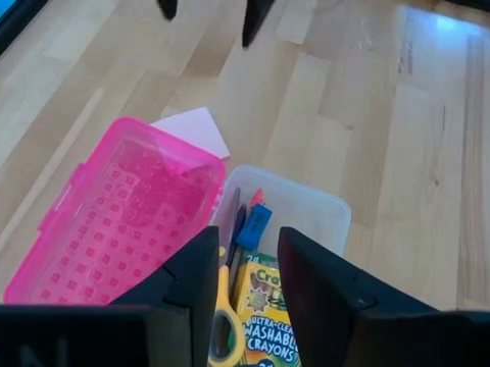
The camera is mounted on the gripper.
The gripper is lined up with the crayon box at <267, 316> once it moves 31 millimetres right and 148 millimetres down.
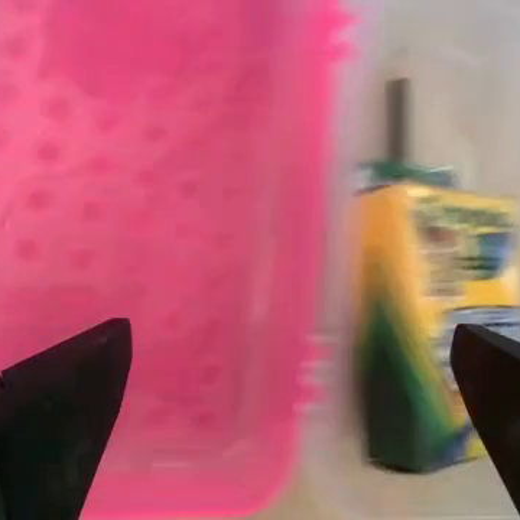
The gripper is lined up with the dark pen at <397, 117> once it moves 59 millimetres right and 45 millimetres up.
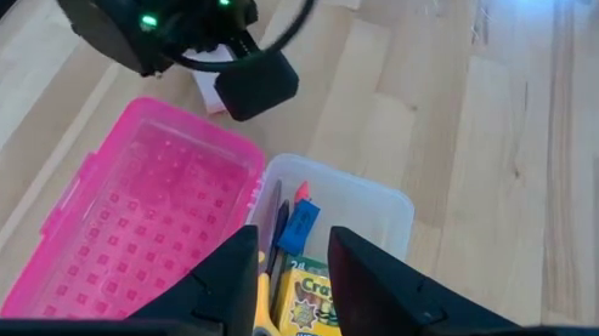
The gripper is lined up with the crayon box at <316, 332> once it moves 31 millimetres right and 148 millimetres down.
